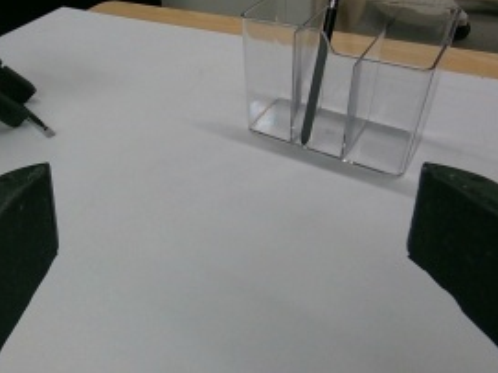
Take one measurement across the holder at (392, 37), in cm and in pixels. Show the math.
Physical span: about 12.5 cm
Edge pixels: (245, 68), (431, 91)
Span in pixels = sqrt((431 - 245)^2 + (91 - 68)^2) = 187 px
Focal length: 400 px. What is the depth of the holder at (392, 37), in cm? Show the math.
Depth = focal length * physical span / span in pixels = 400 * 12.5 / 187 = 26.7 cm
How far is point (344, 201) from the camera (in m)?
0.270
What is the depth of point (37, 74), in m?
0.485
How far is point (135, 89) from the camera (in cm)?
42.8
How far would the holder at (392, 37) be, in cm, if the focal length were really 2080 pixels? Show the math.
Depth = focal length * physical span / span in pixels = 2080 * 12.5 / 187 = 139.0 cm
